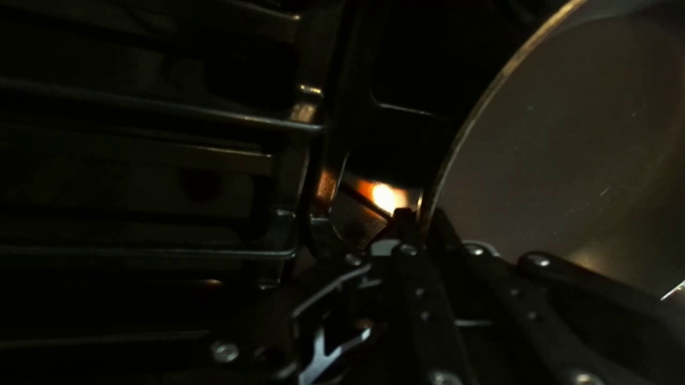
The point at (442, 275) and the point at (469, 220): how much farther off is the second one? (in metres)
0.069 m, approximately.
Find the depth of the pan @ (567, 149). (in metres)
Estimated at 0.197 m.
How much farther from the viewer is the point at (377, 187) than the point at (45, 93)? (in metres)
0.097 m, approximately.
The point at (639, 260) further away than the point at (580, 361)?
yes
